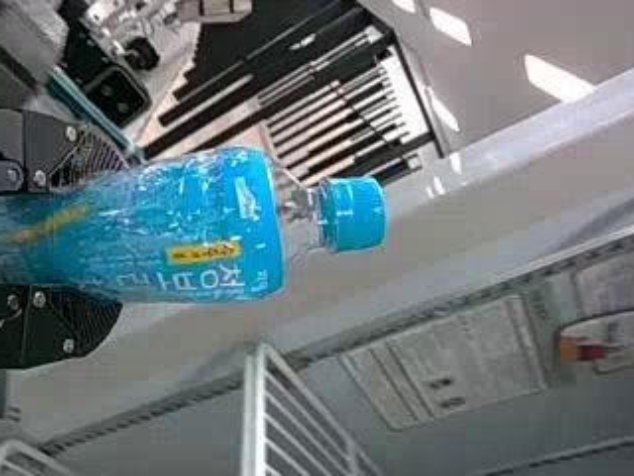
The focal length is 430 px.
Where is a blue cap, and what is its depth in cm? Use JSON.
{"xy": [351, 195], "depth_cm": 12.0}
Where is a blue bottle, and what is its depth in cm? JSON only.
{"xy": [179, 231], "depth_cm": 11.3}
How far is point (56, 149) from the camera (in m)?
0.137
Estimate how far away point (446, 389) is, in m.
0.375
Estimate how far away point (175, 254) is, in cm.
11.4
